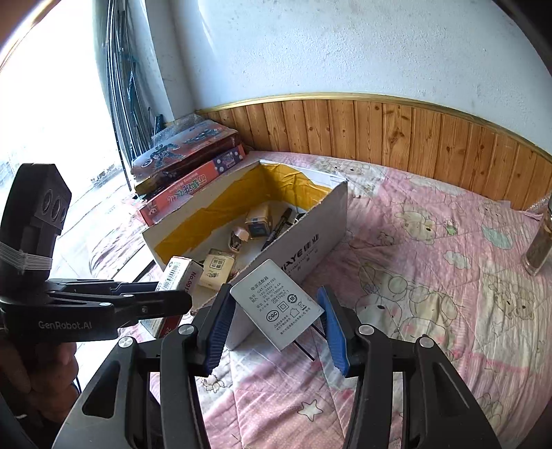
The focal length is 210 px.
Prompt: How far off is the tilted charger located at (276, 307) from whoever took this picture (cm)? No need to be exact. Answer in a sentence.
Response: Looking through the camera, the tilted charger located at (276, 307) is about 10 cm away.

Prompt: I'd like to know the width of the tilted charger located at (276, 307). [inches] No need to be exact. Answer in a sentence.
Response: The tilted charger located at (276, 307) has a width of 1 in.

